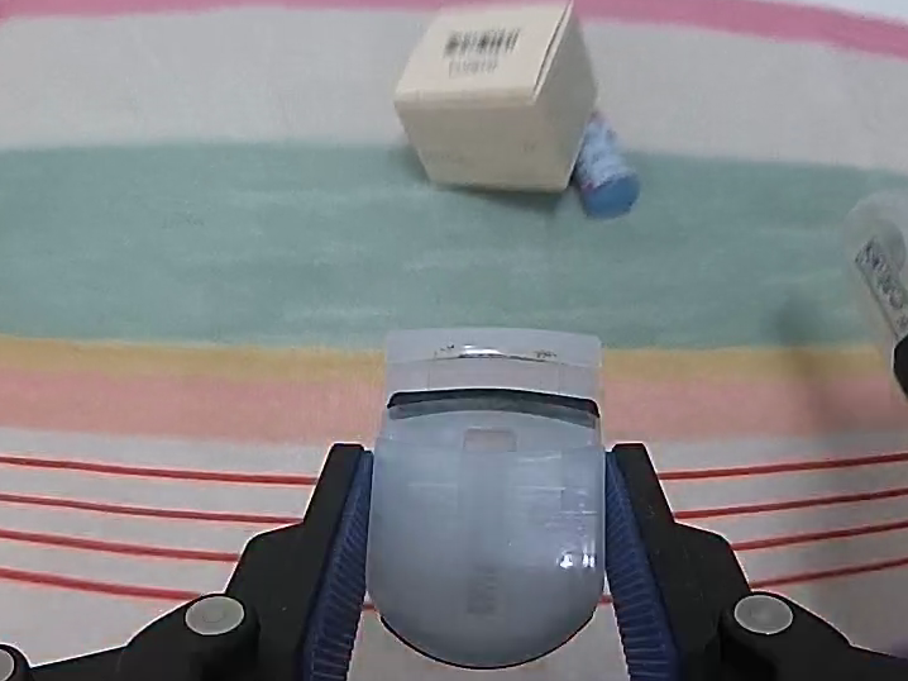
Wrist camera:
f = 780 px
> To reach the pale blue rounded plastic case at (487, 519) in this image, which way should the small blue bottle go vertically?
Down.
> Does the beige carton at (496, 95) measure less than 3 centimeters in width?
No.
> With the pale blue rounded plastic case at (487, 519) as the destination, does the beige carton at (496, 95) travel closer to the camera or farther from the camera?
Closer.
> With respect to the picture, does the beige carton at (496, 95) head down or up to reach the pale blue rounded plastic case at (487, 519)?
Down.
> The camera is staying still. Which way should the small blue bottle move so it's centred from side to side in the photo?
Left.
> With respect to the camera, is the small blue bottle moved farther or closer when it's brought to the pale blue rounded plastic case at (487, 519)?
Closer.
